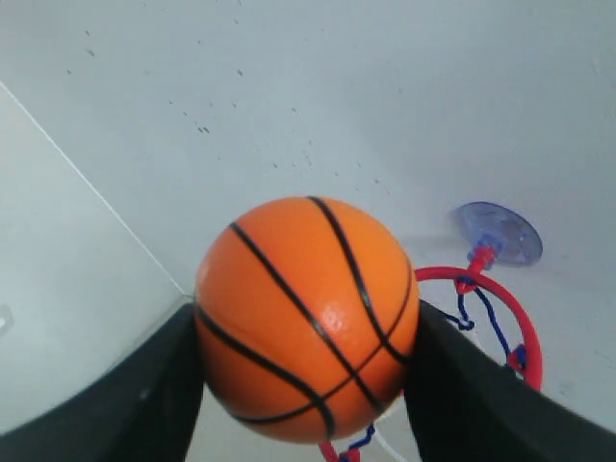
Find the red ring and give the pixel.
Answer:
(500, 322)

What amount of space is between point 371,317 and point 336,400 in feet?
0.077

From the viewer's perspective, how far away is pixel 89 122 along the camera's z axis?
530 mm

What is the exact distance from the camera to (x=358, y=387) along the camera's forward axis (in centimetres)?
8.0

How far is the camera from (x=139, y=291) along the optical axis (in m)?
0.834

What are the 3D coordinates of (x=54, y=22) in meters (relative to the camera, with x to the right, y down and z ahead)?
(-0.216, -0.161, 0.410)

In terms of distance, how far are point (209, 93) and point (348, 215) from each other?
0.768ft

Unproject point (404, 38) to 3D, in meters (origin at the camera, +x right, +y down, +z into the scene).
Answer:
(0.038, -0.067, 0.185)

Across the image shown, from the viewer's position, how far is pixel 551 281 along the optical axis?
221 millimetres

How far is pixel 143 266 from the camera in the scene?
82.4 centimetres

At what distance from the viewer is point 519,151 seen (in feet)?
0.607

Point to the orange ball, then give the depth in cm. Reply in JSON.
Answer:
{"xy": [306, 317], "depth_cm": 9.2}

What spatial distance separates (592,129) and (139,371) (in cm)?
15.7

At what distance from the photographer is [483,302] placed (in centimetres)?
24.8

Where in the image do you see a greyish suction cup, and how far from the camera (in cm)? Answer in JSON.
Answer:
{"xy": [500, 233], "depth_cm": 21.7}

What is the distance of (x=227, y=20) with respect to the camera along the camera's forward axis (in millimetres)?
250

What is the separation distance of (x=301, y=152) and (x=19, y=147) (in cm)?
55.6

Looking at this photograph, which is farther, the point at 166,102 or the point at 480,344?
the point at 166,102

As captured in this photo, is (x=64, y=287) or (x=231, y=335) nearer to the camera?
(x=231, y=335)
